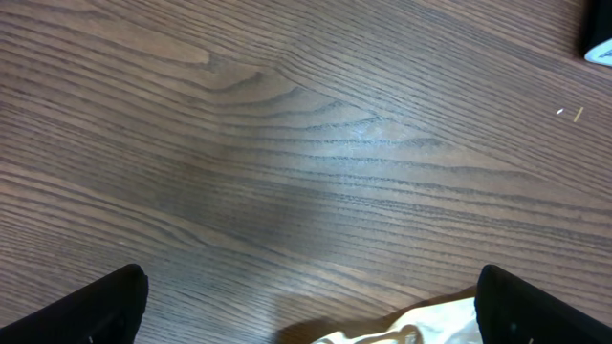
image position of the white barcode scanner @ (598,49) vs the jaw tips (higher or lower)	higher
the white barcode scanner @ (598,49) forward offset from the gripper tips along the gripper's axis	7.1 inches
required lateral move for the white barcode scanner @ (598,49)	right
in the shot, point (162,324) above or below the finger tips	below
